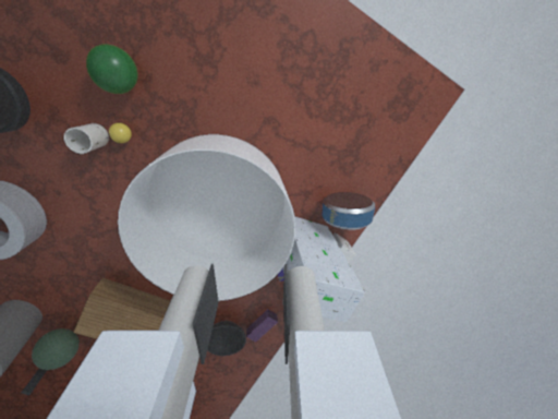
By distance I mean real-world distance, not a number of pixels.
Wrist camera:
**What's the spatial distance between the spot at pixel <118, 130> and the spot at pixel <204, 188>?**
~0.146 metres

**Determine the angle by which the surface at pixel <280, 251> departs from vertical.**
~0 deg

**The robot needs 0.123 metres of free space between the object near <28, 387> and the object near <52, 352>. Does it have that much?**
no

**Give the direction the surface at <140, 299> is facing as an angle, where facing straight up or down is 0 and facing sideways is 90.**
~90 deg

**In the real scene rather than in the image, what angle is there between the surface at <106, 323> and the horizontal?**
~0 deg

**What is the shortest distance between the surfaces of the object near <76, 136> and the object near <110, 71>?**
~0.058 metres

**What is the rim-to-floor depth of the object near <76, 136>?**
~0.040 metres

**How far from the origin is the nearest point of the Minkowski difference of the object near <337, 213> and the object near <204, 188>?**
~0.060 metres

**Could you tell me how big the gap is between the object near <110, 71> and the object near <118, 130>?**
~0.042 metres

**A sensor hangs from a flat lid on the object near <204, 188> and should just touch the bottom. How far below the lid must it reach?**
~0.108 metres

